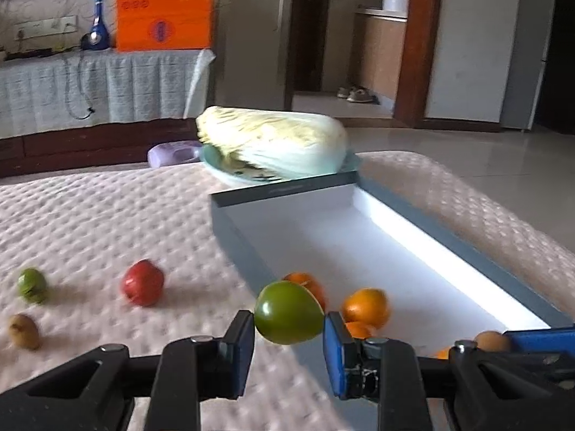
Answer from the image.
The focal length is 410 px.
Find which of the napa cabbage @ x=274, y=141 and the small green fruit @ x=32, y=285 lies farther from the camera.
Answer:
napa cabbage
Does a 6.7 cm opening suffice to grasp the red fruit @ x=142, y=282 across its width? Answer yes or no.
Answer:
yes
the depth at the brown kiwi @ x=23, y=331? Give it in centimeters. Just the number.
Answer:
23.5
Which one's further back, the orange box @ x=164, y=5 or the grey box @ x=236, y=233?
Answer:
orange box
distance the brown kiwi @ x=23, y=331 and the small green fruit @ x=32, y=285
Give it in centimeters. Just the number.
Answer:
5.3
